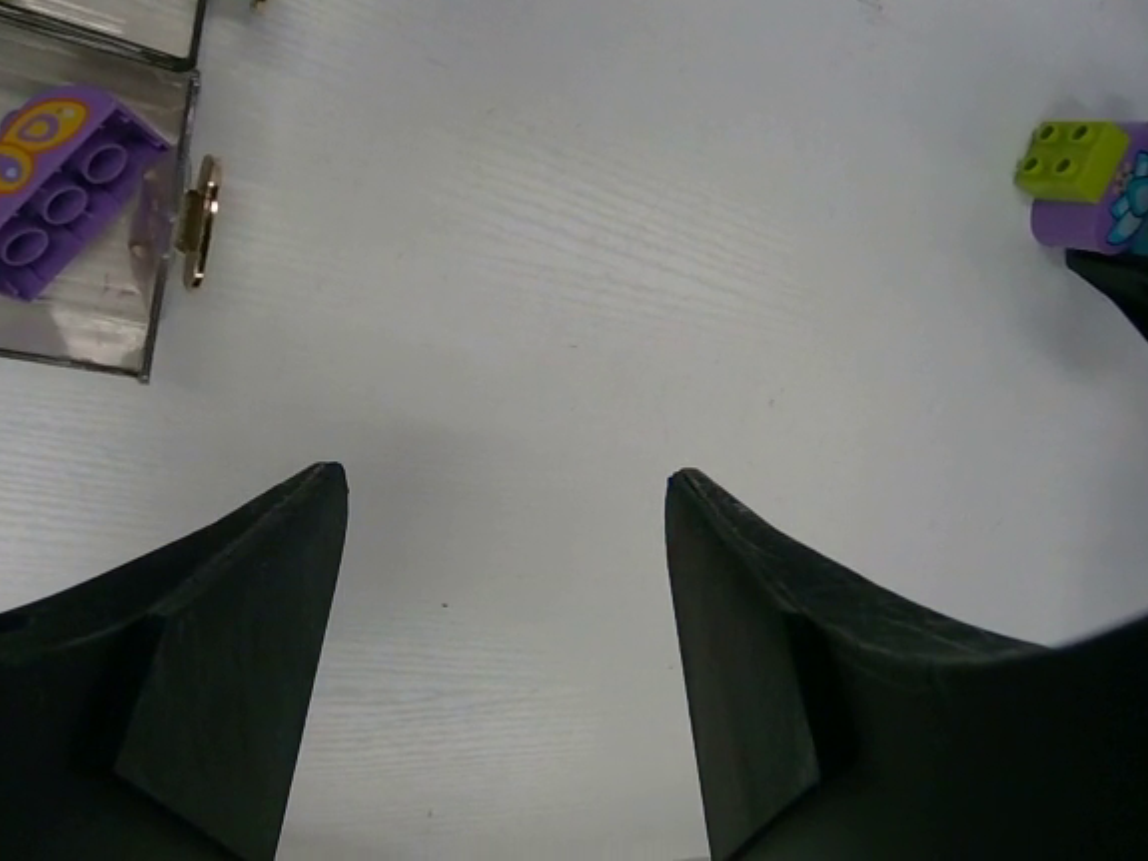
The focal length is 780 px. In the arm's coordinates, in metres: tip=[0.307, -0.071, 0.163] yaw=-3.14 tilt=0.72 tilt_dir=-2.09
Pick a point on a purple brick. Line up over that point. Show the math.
Purple brick: pixel (42, 190)
Going straight down, the gripper lands at: (352, 342)
Offset right in the picture ≈ -0.085 m
Offset up in the picture ≈ 0.053 m
Picture right, in the arm's axes = (cos(yaw), sin(yaw)) = (cos(-3.14), sin(-3.14)) = (-1.000, -0.002)
Picture up, in the arm's axes = (-sin(yaw), cos(yaw)) = (0.002, -1.000)
Move = offset right × picture right + offset up × picture up = -0.085 × (-1.000, -0.002) + 0.053 × (0.002, -1.000) = (0.085, -0.053) m
New position = tip + move = (0.307, -0.071) + (0.085, -0.053) = (0.392, -0.124) m
Length of the move = √(0.085² + (-0.053)²) = 0.100 m
Lined up to begin with (within 0.02 m)? 0.100 ≥ 0.02, so no
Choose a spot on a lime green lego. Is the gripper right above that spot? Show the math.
Lime green lego: pixel (1071, 160)
Going straight down, the gripper lands at: (352, 342)
Offset right in the picture ≈ 0.321 m
Offset up in the picture ≈ 0.065 m
Picture right, in the arm's axes = (cos(yaw), sin(yaw)) = (cos(-3.14), sin(-3.14)) = (-1.000, -0.002)
Picture up, in the arm's axes = (-sin(yaw), cos(yaw)) = (0.002, -1.000)
Move = offset right × picture right + offset up × picture up = 0.321 × (-1.000, -0.002) + 0.065 × (0.002, -1.000) = (-0.321, -0.066) m
New position = tip + move = (0.307, -0.071) + (-0.321, -0.066) = (-0.014, -0.137) m
Length of the move = √((-0.321)² + (-0.066)²) = 0.328 m
Lined up (within 0.02 m)? 0.328 ≥ 0.02, so no
